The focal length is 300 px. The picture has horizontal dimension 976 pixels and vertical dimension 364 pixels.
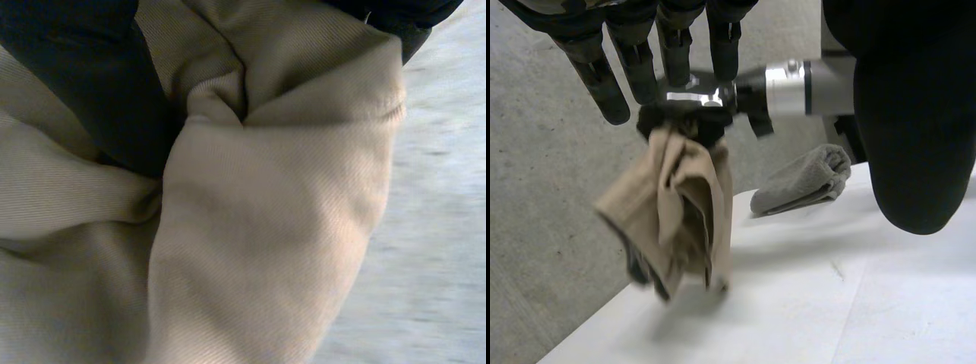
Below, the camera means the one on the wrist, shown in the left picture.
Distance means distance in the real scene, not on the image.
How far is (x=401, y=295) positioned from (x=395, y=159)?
21.1cm

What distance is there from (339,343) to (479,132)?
39.7cm

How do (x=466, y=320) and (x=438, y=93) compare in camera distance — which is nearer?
(x=466, y=320)

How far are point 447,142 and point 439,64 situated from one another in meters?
0.173

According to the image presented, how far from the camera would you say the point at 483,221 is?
41.8 cm

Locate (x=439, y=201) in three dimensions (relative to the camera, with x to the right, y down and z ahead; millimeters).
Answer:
(296, 34, 441)

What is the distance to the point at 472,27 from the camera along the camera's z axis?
571 mm

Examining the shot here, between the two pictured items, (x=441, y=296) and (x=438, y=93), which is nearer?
(x=441, y=296)

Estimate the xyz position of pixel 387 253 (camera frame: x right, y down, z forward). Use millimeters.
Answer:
(210, 105, 425)

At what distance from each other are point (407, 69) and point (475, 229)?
316 mm

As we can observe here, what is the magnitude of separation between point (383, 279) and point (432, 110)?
304mm

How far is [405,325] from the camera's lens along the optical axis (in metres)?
0.382

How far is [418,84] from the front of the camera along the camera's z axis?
0.539 metres

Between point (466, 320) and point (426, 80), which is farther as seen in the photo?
point (426, 80)

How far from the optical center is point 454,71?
536 millimetres

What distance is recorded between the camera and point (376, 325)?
0.389 m

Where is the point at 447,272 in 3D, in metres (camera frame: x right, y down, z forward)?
(0.279, 0.126, 0.399)

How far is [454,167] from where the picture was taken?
46.0cm

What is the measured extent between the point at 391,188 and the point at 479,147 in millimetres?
152

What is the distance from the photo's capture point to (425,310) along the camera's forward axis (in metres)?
0.385

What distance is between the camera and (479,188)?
0.438 metres
